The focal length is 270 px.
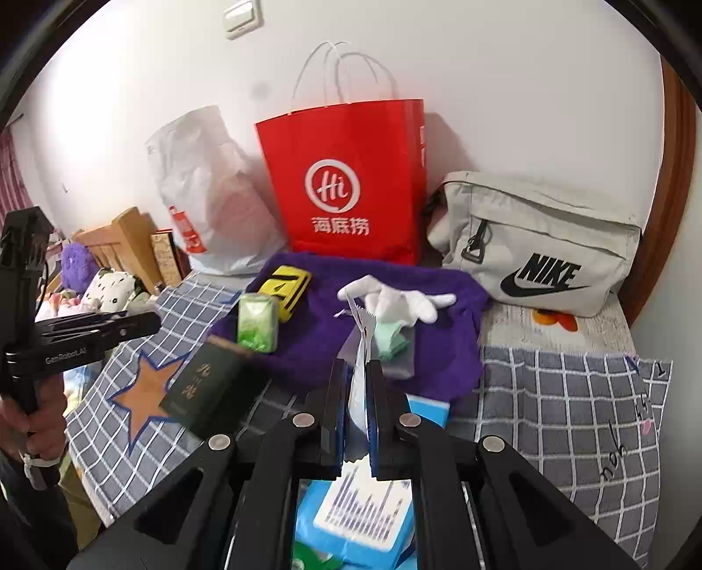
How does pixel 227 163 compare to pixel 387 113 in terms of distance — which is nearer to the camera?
pixel 387 113

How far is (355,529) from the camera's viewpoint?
147 millimetres

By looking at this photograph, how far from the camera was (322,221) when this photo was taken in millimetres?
413

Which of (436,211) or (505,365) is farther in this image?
(436,211)

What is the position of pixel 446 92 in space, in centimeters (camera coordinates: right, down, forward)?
(13.9, -31.7, 31.1)

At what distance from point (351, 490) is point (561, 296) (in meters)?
0.36

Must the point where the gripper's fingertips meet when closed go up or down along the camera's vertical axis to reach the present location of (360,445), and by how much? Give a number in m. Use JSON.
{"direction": "down", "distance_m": 0.021}

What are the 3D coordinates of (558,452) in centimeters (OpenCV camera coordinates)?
(21.7, 16.6, 19.4)

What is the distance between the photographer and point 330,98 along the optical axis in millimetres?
371

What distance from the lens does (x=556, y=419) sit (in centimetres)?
22.5

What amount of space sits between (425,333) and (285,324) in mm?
195

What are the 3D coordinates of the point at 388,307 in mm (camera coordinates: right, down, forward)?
(39, 11, 327)

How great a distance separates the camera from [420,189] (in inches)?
14.81

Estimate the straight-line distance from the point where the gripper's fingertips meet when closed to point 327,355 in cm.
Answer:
20.3

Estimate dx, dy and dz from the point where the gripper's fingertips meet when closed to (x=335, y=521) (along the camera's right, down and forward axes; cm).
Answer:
(-1.7, 13.3, 2.4)

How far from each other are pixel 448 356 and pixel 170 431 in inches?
14.76

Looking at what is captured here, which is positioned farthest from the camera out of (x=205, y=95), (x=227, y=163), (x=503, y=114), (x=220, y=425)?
(x=205, y=95)

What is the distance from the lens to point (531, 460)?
0.20 m

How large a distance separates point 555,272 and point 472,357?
0.17 meters

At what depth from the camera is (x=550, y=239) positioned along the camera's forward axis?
0.928 feet

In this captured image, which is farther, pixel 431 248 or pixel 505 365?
pixel 431 248

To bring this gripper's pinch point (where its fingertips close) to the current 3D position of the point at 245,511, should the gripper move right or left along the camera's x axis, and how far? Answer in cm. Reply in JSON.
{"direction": "left", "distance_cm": 2.5}

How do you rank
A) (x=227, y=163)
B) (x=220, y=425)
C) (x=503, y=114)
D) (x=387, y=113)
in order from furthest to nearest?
(x=227, y=163) > (x=503, y=114) > (x=387, y=113) > (x=220, y=425)

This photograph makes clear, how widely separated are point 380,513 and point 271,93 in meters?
0.62

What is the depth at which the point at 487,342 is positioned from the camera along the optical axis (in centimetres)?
32.3

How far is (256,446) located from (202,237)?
0.44m

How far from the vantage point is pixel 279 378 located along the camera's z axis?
0.987 feet
